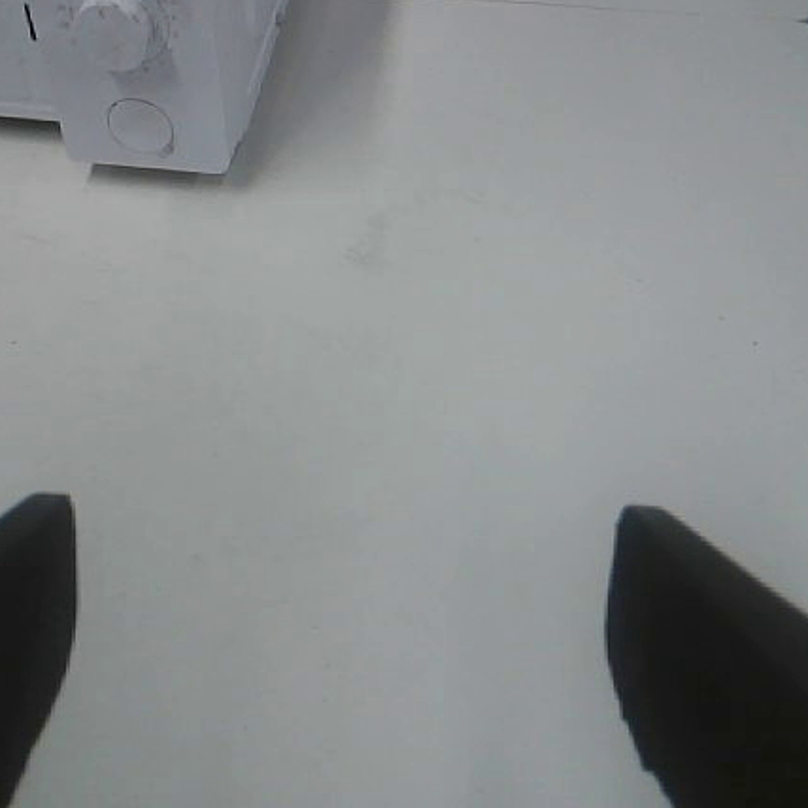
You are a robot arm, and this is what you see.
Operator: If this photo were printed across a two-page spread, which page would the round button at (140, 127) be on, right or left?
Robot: Left
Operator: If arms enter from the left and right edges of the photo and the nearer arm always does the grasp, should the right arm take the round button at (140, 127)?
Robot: No
